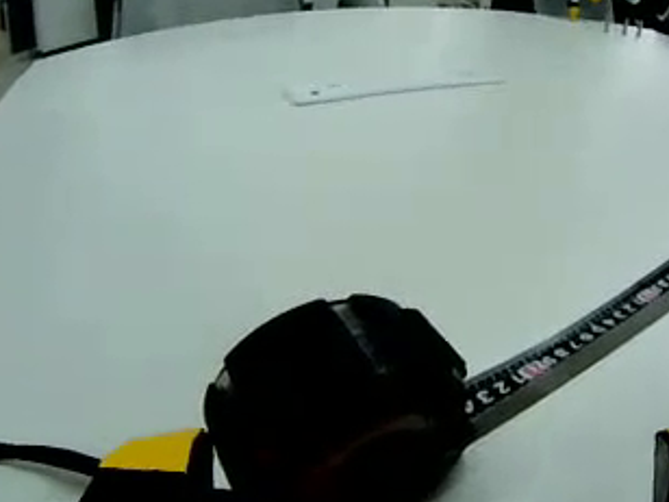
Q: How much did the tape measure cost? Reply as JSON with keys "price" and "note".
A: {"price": null, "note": "can't tell the price from a photo"}
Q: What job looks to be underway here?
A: It looks like a tape measure is being handled or extended over a white table.
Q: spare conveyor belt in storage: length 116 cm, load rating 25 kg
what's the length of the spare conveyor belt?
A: 116 cm
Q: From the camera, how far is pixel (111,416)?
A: 20.4 centimetres, roughly.
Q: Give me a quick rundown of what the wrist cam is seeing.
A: A black tape measure sits close to the camera on a big white tabletop, with its blade pulled out to the right. A thin white strip lies further back on the table. There's a yellow and black part and a black cable at the lower left, and some background clutter past the far edge.
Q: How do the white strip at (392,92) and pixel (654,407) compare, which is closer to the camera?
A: Should be pixel (654,407).
